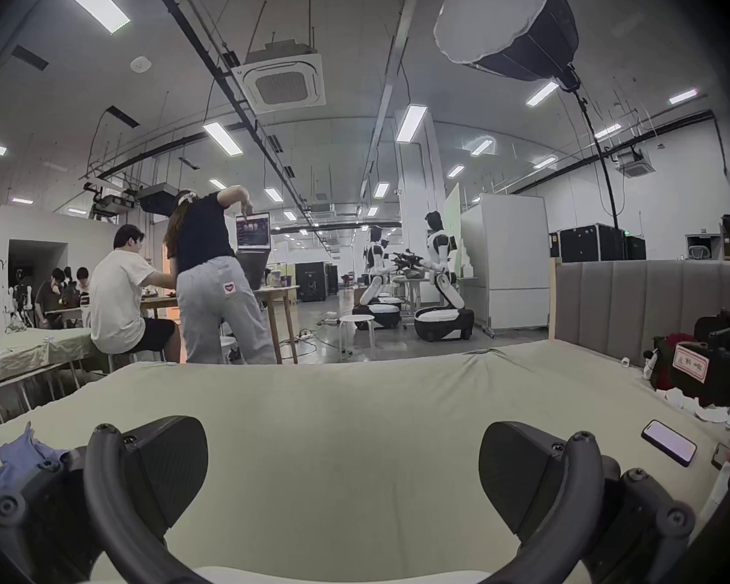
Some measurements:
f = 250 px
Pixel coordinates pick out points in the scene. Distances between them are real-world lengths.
how far is it the spot at pixel column 162, row 141 to the spot at pixel column 323, row 224
Roughly is fine.
18ft
Are the camera and the spot at pixel column 162, row 141 less than 9ft apart? (Y/N)
N
The spot at pixel column 317, row 250 is how far from the camera? Roughly is fine.
26ft
